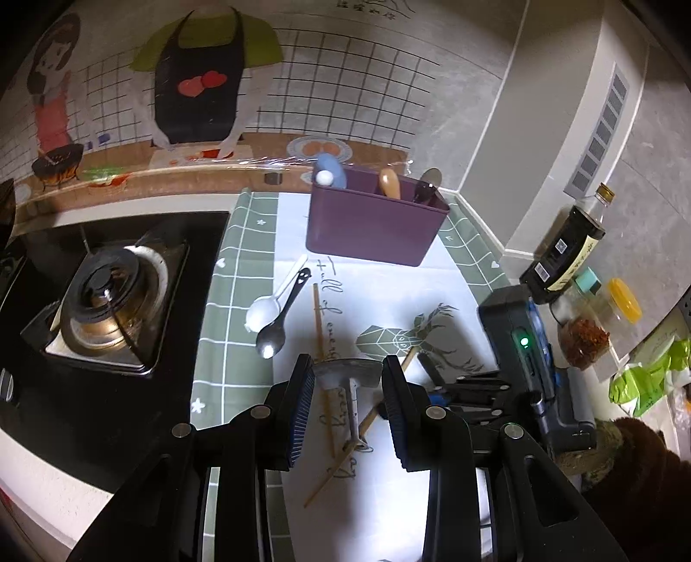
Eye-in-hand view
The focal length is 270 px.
The z-distance from the camera to the small metal spatula @ <348, 376> is 125 millimetres.
The segment joining the dark metal spoon @ <277, 333> and the sauce bottle @ <566, 251> has a length of 473 millimetres.
The dark metal spoon @ <277, 333> and the purple utensil holder @ <372, 221> differ in depth, and the closer of them is the dark metal spoon.
Relative to the camera, the green-and-white mat @ <242, 260> sits at a depth of 332 millimetres.
Looking through the camera, the sauce bottle @ <566, 251> is about 338 millimetres away.
Of the point at <226, 265> and the point at <337, 132>, nearest the camera position is the point at <226, 265>.
